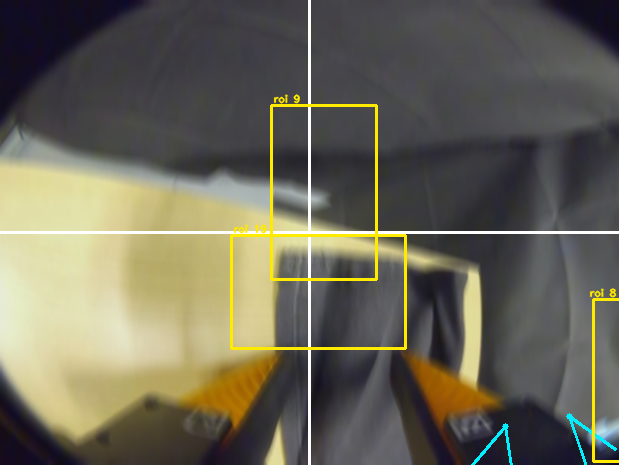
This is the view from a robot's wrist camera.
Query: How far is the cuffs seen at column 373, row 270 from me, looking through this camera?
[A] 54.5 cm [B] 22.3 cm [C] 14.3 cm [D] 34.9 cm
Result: C
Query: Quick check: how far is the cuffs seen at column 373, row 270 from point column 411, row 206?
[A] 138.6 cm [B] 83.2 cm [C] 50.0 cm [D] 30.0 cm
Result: B
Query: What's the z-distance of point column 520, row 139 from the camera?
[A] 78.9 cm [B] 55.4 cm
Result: B
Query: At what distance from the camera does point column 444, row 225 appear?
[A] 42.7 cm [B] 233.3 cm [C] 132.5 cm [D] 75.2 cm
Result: D
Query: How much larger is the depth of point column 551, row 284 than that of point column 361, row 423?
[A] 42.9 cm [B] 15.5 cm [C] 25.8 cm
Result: C
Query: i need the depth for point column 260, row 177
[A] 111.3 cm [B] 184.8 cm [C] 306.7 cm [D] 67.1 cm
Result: A
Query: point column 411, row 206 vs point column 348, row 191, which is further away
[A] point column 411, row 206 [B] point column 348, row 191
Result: B
